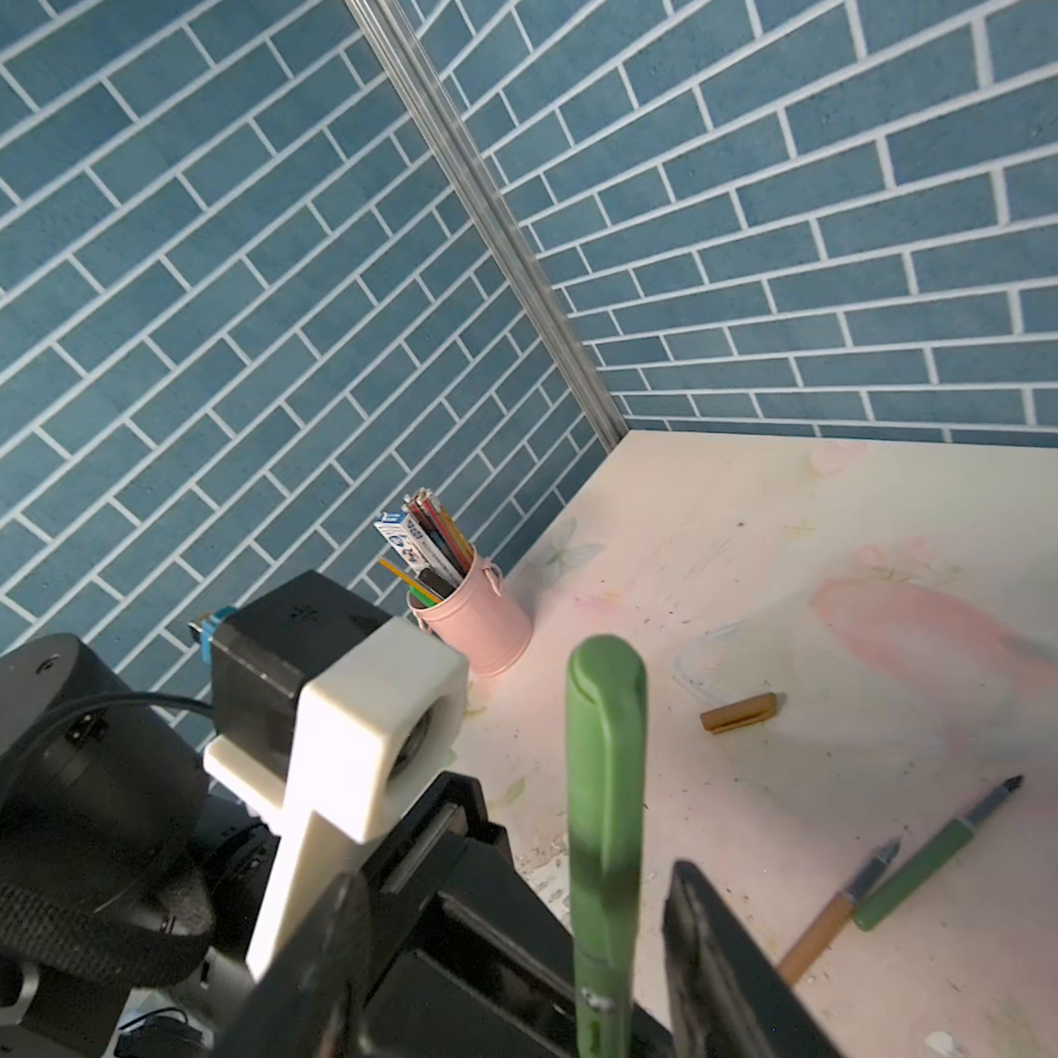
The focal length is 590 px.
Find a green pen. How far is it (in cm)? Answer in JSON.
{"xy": [946, 843], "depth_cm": 33.9}
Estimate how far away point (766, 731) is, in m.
0.449
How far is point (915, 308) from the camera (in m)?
0.477
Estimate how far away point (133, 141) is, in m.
0.554
